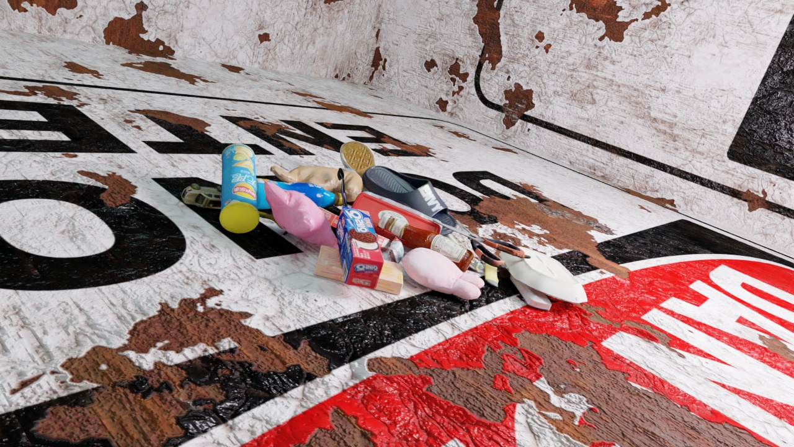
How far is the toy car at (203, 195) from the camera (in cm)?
112.6
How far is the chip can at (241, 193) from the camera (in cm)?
111.8
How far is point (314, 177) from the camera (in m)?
1.325
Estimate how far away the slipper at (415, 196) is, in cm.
136.0
